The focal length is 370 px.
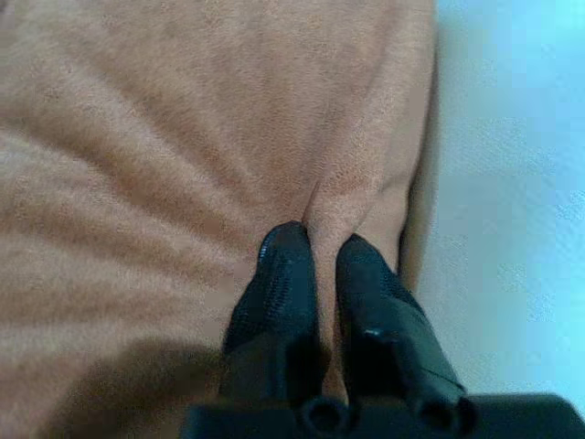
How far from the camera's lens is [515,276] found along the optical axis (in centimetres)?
14.2

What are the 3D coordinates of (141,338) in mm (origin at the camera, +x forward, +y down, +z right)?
(78, 26, -32)

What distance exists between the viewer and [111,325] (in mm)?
77

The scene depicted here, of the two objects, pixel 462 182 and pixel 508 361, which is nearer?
pixel 508 361

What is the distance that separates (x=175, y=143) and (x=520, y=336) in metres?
0.133

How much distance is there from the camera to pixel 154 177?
9.1 cm

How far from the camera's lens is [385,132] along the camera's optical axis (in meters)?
0.102

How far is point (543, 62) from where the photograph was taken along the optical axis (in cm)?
16.8

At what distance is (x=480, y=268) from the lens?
6.10 inches

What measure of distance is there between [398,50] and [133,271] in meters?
0.100

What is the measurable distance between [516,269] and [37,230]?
0.156m

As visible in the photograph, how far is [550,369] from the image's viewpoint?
120 millimetres

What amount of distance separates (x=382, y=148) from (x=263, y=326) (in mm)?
61

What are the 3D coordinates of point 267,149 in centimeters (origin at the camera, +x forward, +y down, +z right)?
(10.4, -1.9, -0.7)

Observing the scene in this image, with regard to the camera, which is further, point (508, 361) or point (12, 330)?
point (508, 361)

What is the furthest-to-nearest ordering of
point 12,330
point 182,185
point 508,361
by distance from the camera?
point 508,361 → point 182,185 → point 12,330

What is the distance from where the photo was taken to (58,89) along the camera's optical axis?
0.291ft

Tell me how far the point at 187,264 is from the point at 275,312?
3.6 centimetres

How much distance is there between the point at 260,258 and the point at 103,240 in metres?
0.037

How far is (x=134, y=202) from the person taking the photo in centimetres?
9.1

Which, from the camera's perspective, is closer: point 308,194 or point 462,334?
point 308,194

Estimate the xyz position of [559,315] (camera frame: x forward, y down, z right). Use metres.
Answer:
(0.124, 0.033, 0.090)

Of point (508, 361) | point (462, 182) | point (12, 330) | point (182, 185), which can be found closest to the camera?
point (12, 330)
